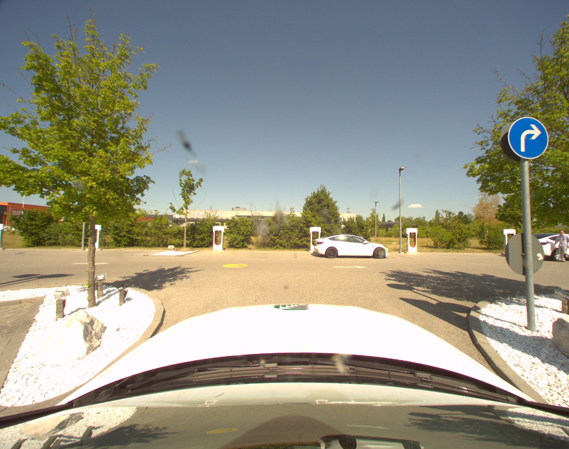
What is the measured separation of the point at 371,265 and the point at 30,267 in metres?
13.5

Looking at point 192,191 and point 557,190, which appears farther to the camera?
point 192,191

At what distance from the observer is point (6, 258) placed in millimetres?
11021

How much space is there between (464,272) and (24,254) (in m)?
23.4

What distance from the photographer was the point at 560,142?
315 cm

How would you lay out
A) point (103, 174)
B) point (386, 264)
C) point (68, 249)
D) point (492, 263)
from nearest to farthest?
point (103, 174), point (386, 264), point (492, 263), point (68, 249)

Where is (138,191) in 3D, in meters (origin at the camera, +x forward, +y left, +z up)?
(4.64, 3.28, 0.67)

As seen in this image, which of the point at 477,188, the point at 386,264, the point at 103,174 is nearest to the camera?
the point at 103,174

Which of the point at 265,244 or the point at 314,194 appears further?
the point at 314,194

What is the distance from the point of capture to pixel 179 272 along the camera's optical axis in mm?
7192

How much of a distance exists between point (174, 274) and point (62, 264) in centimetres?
609

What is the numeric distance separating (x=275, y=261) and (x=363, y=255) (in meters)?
6.43

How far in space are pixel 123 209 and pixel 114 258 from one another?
9.93 m

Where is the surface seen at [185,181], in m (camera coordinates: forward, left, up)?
(15.38, 7.46, 2.99)

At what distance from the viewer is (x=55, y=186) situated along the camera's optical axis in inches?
137

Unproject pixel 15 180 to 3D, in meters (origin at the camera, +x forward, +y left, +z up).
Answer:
(3.06, 3.92, 0.60)

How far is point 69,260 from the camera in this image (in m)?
10.3

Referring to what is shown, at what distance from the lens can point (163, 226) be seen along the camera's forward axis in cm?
1784

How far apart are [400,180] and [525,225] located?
1240 centimetres

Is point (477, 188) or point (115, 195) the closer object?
point (115, 195)

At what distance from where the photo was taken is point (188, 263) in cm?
936

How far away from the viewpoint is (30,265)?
28.2 ft

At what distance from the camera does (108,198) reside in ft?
11.4
